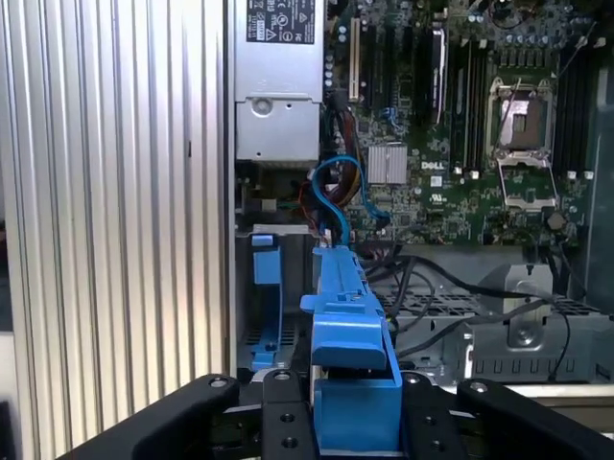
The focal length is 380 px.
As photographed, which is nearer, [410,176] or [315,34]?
[315,34]

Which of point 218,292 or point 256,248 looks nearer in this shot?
point 256,248

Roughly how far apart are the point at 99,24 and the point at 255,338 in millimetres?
397

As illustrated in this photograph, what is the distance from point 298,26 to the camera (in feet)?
0.910

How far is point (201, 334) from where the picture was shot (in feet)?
1.553

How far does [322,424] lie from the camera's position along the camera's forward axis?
3.95 inches

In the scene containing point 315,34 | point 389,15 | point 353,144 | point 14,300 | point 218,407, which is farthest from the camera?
point 14,300

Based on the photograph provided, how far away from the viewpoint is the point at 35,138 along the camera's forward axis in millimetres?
441

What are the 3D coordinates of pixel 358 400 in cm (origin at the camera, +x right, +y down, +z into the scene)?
(1.3, 4.4, 10.1)

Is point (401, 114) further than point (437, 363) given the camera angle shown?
Yes

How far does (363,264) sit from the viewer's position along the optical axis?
0.436m

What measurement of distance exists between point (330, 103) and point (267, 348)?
0.243 meters

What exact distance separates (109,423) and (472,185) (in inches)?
21.19

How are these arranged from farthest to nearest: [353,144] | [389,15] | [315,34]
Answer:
[389,15], [353,144], [315,34]

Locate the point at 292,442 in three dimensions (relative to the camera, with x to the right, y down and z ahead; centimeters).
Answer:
(-0.4, 4.6, 8.3)

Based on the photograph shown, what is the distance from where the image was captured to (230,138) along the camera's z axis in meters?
0.284

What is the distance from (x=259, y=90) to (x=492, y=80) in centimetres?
29.1

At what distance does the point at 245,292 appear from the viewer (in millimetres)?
372

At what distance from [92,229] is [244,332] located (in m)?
0.235

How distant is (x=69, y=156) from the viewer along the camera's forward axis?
44.4 cm

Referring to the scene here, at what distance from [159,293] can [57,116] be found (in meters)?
0.240

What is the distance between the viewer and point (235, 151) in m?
0.287

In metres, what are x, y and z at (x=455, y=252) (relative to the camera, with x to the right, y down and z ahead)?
(0.180, 0.022, 0.461)
